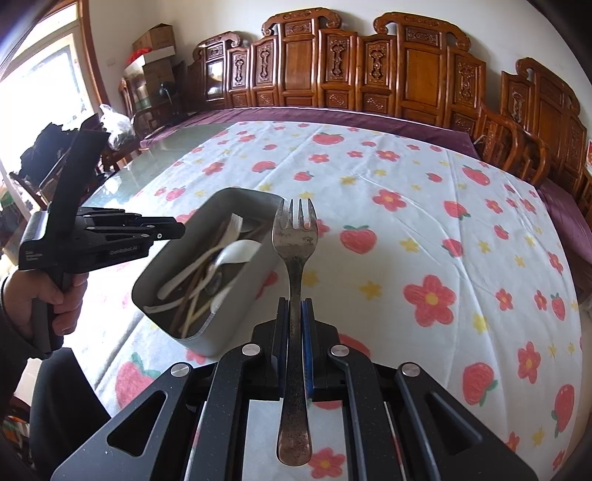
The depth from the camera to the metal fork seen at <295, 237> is 13.2 cm.
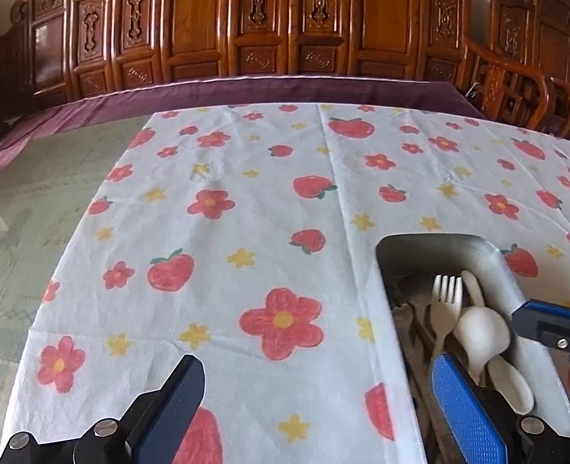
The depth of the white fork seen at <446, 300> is 24.7 cm.
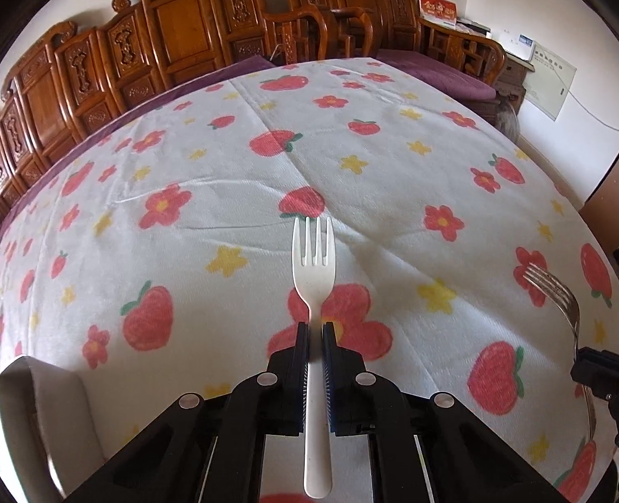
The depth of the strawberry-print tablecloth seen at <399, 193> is 19.5 cm.
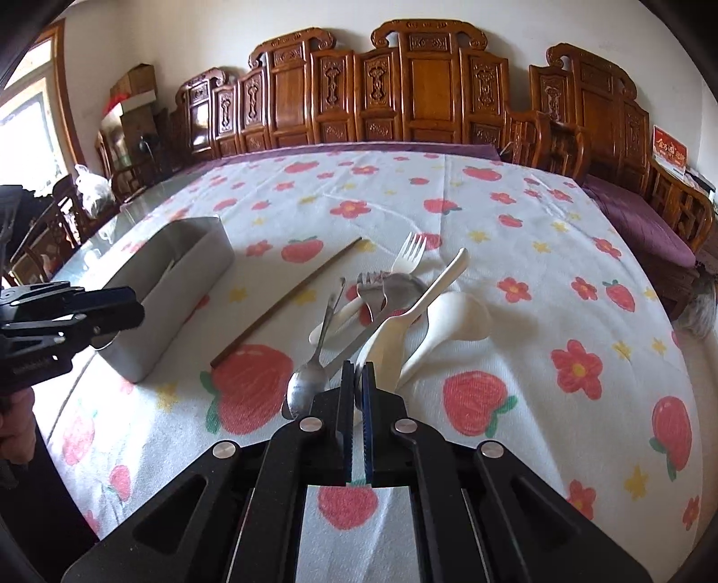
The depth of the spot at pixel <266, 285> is 27.2 cm.
